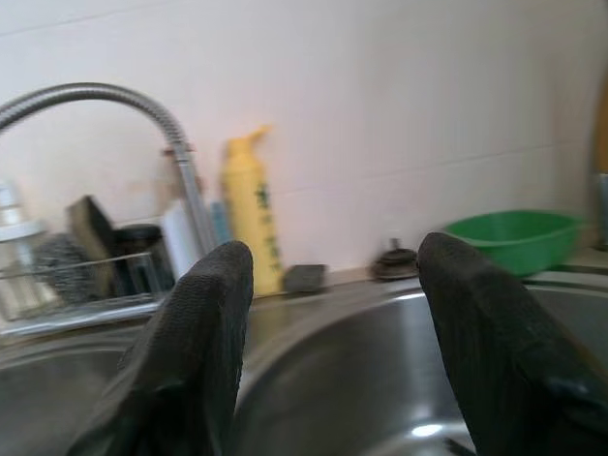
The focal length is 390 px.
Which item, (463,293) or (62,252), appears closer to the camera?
(463,293)

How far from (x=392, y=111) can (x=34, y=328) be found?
1.496ft

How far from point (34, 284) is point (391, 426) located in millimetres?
403

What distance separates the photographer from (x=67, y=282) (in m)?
0.41

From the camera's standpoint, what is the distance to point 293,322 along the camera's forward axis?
379 millimetres

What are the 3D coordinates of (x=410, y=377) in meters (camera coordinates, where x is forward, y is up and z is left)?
(0.389, -0.148, -0.106)

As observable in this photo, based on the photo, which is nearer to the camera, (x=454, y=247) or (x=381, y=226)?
(x=454, y=247)

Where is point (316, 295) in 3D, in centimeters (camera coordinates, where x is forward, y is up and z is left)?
(43.0, -7.4, -1.3)

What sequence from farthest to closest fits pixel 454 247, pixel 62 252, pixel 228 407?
pixel 62 252 > pixel 454 247 > pixel 228 407

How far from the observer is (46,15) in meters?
0.43

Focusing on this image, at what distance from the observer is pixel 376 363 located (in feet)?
1.25

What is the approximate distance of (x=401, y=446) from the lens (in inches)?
15.38

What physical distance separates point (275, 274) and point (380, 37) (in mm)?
294

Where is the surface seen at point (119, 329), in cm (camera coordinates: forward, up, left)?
(40.3, -10.5, 19.0)

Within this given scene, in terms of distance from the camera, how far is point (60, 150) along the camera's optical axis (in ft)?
1.45

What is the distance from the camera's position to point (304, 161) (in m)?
0.46

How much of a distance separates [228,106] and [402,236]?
257 mm

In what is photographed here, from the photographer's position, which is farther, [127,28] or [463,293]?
[127,28]

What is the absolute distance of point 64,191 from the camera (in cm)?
44.8

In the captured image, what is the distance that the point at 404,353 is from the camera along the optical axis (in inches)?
15.18

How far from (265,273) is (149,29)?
0.30m

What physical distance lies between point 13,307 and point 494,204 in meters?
0.56

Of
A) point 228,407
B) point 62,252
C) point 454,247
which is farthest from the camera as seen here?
point 62,252
